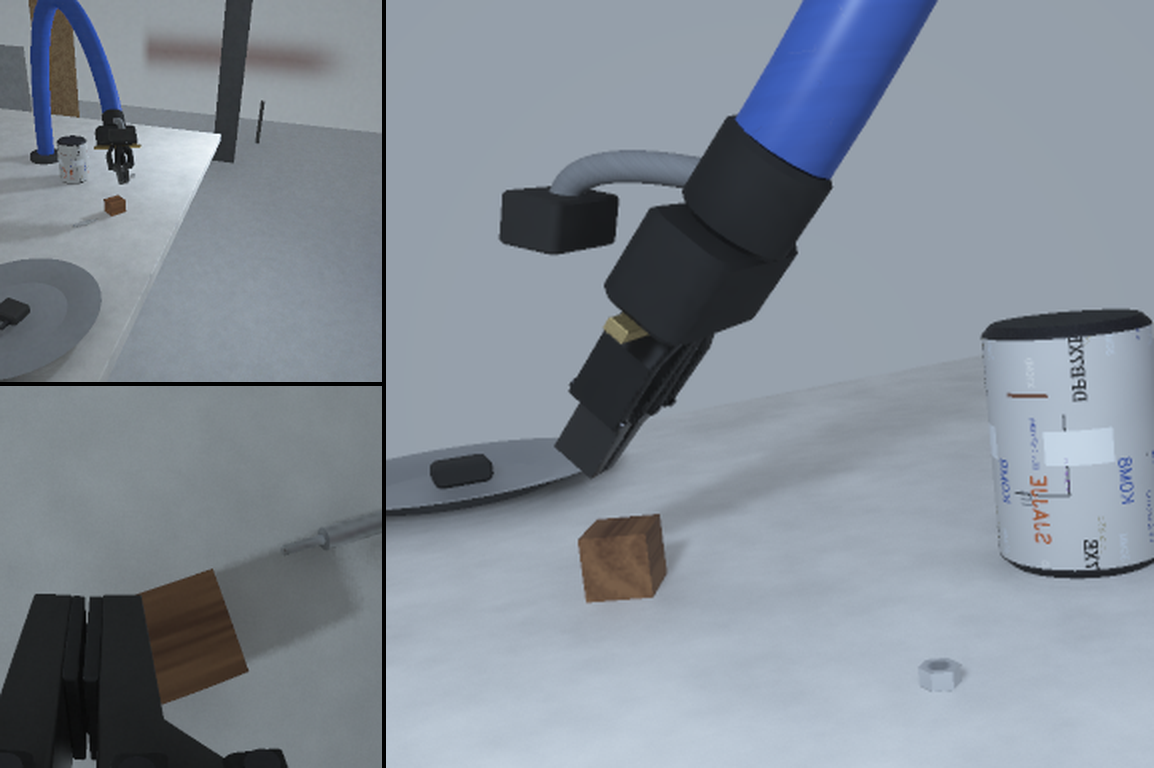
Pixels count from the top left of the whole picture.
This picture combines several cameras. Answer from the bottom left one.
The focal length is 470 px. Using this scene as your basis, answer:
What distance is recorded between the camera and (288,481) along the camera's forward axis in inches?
7.15

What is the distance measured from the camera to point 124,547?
0.166m

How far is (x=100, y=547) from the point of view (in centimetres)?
16.5

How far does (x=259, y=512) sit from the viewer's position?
0.178 m

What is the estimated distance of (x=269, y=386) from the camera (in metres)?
0.187

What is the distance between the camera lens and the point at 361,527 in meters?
0.175

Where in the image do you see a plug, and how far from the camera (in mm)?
(345, 532), 173 mm

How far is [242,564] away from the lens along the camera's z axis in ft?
0.569

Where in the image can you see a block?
(191, 636)

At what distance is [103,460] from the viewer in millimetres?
169
